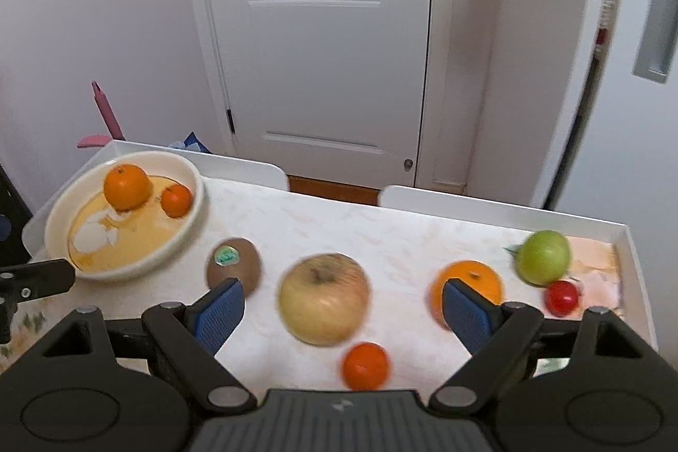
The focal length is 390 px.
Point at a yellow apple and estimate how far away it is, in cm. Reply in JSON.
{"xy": [324, 298], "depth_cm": 26.8}
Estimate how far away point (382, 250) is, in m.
0.376
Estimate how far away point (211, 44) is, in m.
1.325
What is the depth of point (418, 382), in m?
0.273
